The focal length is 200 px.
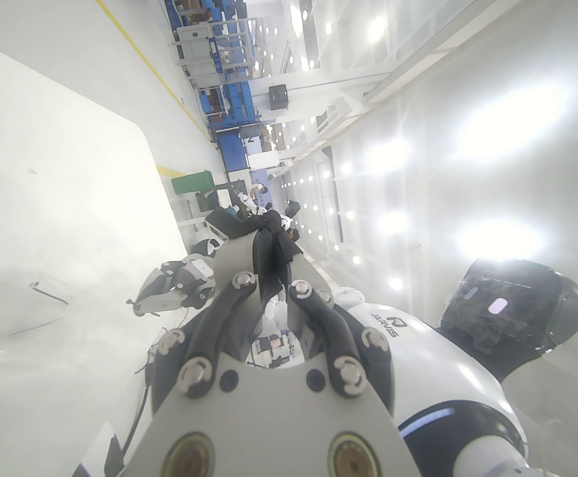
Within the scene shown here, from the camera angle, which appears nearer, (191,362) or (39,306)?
(191,362)

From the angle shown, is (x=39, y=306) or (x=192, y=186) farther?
(x=192, y=186)

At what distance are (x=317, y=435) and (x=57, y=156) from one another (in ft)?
1.857

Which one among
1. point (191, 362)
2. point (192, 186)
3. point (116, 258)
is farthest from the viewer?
point (192, 186)

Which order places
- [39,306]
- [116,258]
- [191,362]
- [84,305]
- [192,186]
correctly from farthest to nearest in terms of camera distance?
[192,186], [116,258], [84,305], [39,306], [191,362]

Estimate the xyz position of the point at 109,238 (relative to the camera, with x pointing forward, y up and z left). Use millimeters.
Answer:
(452, -3, 378)

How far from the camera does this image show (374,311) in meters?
0.458

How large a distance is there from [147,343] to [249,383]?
57.1 centimetres

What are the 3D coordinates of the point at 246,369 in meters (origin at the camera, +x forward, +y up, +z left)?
(0.064, -0.042, 0.010)

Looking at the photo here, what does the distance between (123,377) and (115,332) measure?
0.294 feet

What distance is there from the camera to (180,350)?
72mm

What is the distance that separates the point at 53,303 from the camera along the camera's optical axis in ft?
1.002

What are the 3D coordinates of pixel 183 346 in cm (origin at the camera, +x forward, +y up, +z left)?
(7.3, -4.0, 3.4)

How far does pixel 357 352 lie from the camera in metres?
0.070

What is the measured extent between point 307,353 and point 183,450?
0.053 meters

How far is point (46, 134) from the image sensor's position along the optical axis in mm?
365

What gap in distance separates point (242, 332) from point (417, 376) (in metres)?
0.378

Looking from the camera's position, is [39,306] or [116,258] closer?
[39,306]

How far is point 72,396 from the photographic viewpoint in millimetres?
302

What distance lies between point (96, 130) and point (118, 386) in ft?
1.872

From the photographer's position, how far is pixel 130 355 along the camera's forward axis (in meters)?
0.429

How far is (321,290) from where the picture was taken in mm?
97

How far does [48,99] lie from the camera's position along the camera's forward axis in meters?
0.382
